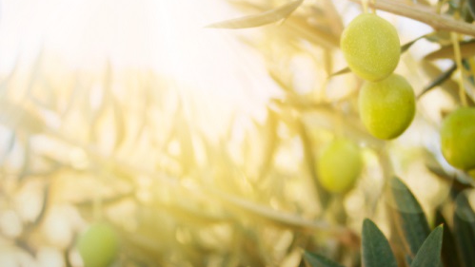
the small unripe olive located at (x=370, y=47) width, estimated: 0.8 inches.
